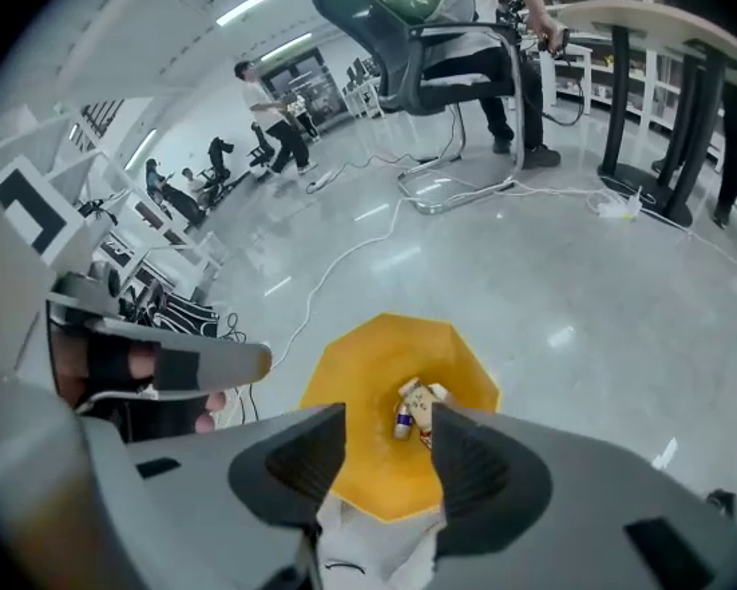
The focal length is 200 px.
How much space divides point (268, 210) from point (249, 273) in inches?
40.75

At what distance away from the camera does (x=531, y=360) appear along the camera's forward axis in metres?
0.365

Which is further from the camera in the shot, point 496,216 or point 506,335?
point 496,216

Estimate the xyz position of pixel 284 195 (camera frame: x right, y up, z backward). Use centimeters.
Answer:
(-90.6, 105.6, -199.1)

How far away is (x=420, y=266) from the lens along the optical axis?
2.182 ft

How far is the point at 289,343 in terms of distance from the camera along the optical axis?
2.347ft

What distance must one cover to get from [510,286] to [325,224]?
3.265 ft

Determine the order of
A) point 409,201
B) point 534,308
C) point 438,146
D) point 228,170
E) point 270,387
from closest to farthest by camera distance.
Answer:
point 534,308, point 270,387, point 409,201, point 438,146, point 228,170

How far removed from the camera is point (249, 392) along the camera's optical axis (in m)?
0.646

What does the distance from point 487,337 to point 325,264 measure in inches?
28.05

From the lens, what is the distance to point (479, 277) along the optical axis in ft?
1.795

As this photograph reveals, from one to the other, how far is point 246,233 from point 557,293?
88.87 inches

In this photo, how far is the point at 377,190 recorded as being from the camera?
1.131 meters

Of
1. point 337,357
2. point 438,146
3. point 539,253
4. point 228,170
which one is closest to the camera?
point 337,357

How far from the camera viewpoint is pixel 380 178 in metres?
1.236

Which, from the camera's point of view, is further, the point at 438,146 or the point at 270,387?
the point at 438,146

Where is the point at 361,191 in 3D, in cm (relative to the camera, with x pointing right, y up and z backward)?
(-5.0, 65.3, -121.2)

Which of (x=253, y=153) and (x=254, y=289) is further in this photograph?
(x=253, y=153)

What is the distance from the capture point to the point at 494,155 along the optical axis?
0.927 meters

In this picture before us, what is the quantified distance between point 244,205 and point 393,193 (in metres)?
2.817

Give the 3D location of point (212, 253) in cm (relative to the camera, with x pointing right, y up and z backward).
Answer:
(-138.5, 37.8, -155.7)

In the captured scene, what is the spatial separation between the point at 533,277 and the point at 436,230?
0.390 meters

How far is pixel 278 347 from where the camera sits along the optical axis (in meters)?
0.729
